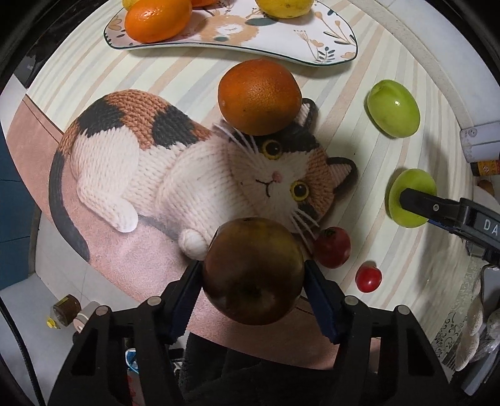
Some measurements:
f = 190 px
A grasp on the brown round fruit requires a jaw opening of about 0.05 meters.
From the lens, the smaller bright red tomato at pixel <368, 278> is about 0.14 meters away.
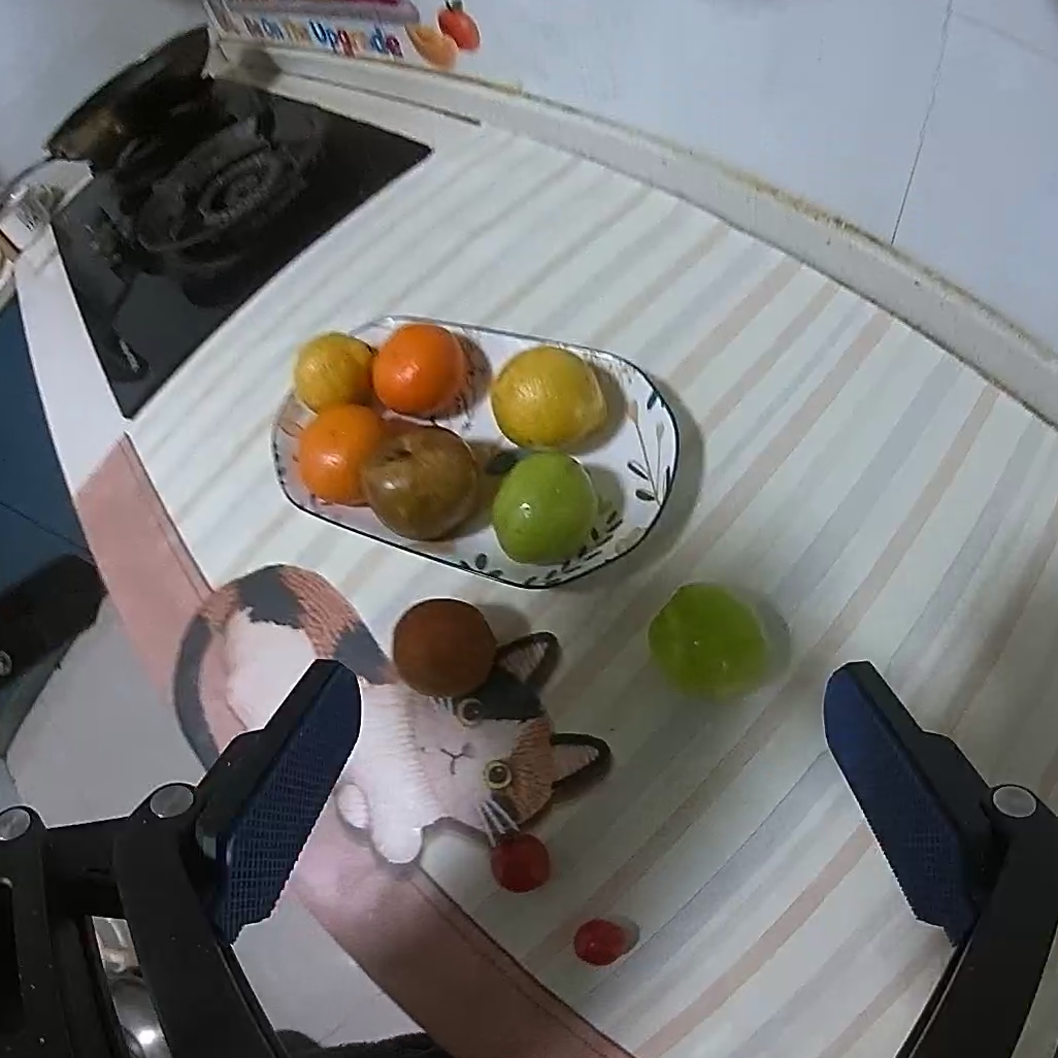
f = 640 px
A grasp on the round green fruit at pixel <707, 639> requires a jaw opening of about 0.06 meters.
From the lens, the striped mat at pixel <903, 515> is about 0.36 meters away.
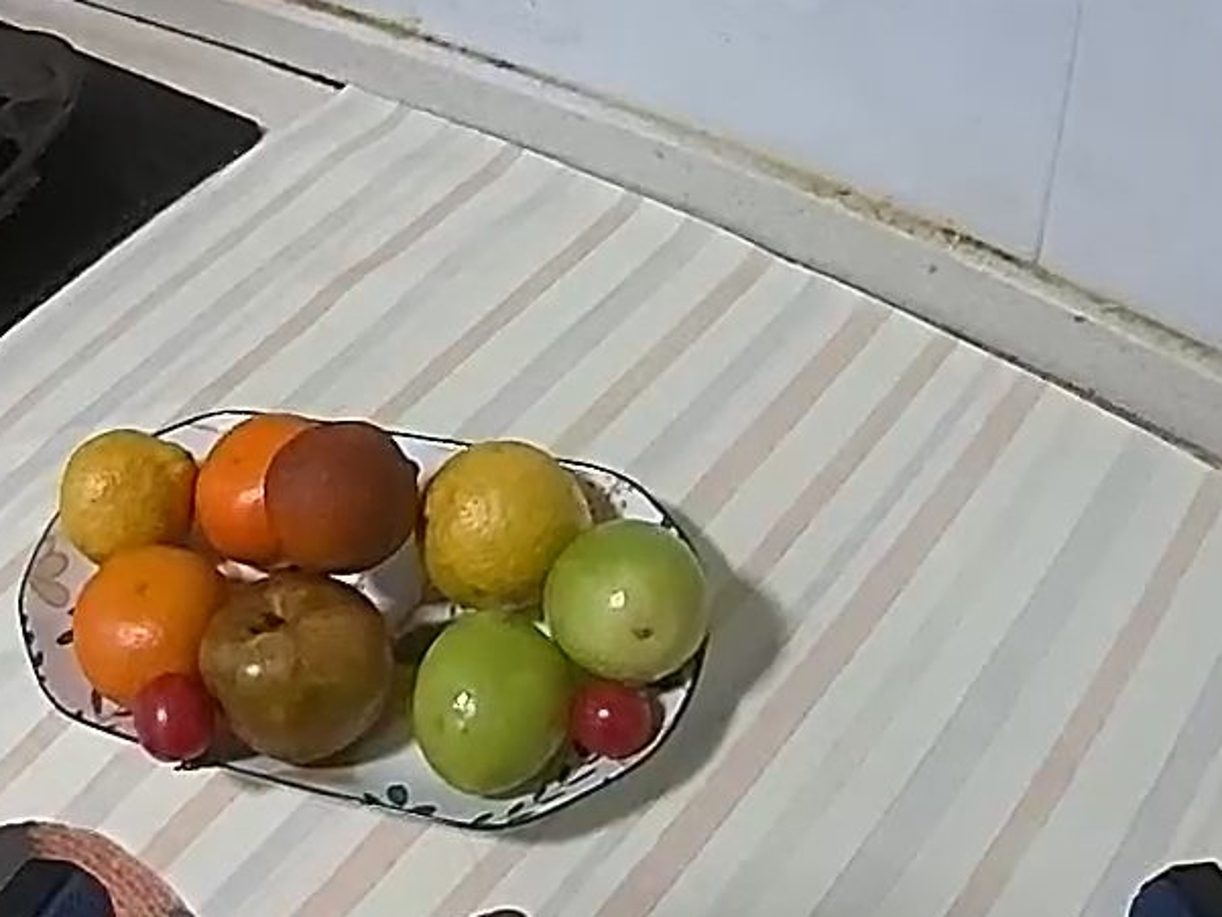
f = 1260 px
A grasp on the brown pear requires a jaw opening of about 0.07 meters.
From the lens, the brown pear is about 0.40 meters away.
